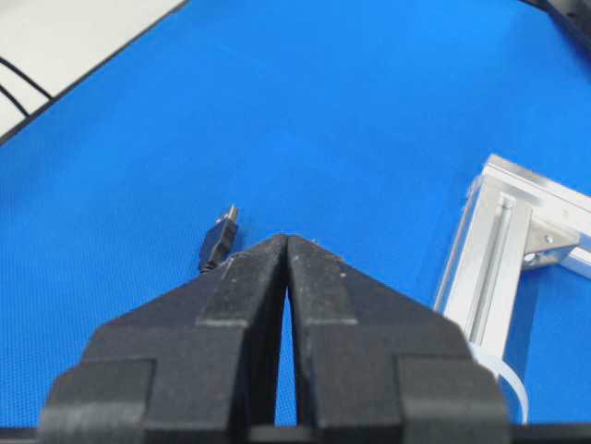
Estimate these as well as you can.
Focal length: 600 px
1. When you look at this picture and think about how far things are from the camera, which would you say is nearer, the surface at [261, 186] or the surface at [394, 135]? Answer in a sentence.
When the surface at [261, 186] and the surface at [394, 135] are compared by distance to the camera, the closer is the surface at [261, 186].
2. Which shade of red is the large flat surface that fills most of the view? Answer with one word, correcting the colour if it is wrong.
Blue
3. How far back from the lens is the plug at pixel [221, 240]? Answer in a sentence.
In this image, the depth of the plug at pixel [221, 240] is roughly 10.7 in.
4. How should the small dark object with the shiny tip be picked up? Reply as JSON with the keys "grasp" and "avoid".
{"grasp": "hold the dark body gently across its narrow sides", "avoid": "squeezing or bending the shiny tip"}
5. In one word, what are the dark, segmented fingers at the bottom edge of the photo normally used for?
Gripping
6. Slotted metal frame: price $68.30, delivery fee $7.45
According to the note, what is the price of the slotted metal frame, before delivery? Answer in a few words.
It is $68.30
